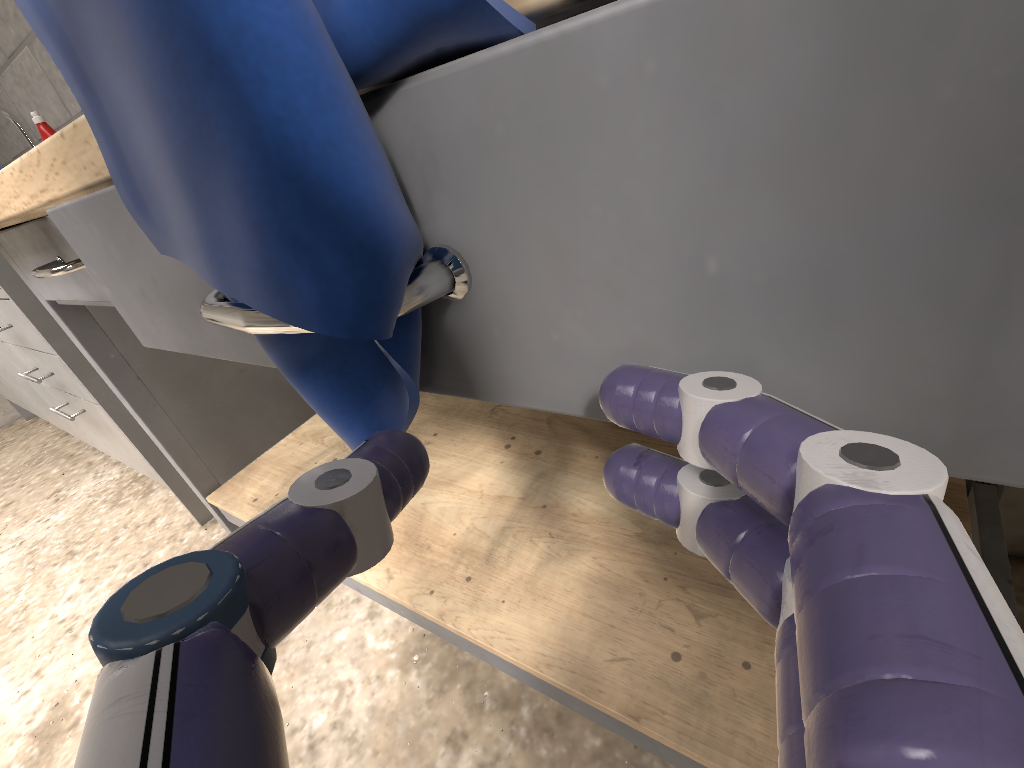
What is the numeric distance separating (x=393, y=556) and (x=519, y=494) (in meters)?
0.236

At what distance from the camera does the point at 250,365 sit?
1.498 m

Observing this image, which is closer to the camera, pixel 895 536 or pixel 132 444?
pixel 895 536

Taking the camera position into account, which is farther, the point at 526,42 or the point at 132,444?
the point at 132,444

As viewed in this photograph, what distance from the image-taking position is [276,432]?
1.589m

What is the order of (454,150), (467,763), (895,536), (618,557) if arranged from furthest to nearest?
(467,763), (618,557), (454,150), (895,536)

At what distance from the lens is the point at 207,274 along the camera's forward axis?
15.3 cm

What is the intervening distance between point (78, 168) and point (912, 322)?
48.4 centimetres

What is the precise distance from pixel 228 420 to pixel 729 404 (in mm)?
1637

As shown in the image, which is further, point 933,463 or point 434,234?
point 434,234

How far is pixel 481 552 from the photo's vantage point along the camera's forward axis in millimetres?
775

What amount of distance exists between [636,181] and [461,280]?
6.9 cm

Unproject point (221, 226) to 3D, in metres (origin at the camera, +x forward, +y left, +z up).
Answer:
(0.135, 0.081, 0.044)

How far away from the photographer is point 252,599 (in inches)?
3.10

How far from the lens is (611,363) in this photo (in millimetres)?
158

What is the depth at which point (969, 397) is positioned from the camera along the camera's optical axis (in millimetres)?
110

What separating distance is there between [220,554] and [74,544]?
201.0cm

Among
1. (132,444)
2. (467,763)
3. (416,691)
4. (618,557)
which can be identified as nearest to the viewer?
(618,557)

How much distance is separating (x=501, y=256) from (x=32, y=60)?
237.3cm

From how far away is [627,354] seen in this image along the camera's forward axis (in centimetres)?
15.3

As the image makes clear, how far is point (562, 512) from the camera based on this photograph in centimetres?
80.3

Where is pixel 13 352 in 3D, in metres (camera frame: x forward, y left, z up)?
(1.486, 1.523, 0.096)

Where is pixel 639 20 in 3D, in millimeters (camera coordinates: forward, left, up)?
(103, -27, 77)
